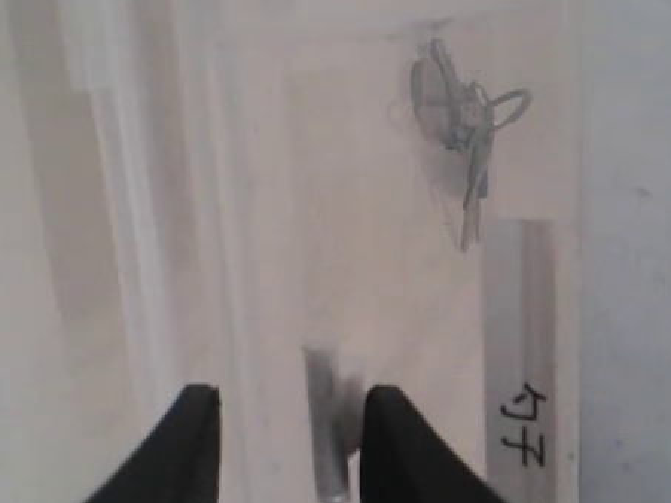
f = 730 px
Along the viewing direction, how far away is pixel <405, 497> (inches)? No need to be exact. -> Around 4 in
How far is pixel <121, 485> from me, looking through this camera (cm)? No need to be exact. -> Around 8 cm
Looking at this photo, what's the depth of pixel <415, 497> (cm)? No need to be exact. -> Around 9 cm
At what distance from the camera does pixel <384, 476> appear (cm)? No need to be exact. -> Around 10 cm
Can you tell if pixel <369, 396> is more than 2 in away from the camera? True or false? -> True
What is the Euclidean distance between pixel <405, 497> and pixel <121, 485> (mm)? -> Around 34 mm
